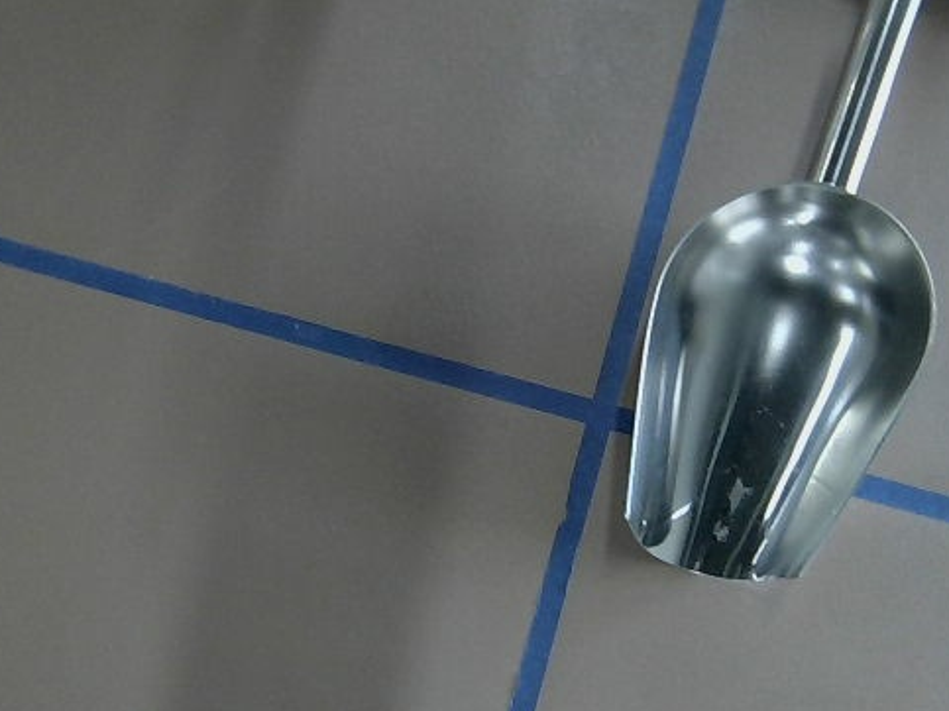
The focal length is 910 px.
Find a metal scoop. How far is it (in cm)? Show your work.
Position in the image: (790, 325)
Endpoints: (719, 210), (934, 307)
Apparent size = √((934 - 719)² + (307 - 210)²) = 236 px
Actual size ≈ 8.0 cm
Distance = focal length × actual size / apparent size = 910 × 8.0 / 236 = 30.8 cm
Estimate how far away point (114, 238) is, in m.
0.36
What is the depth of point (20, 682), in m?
0.35
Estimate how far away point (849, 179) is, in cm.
31.2
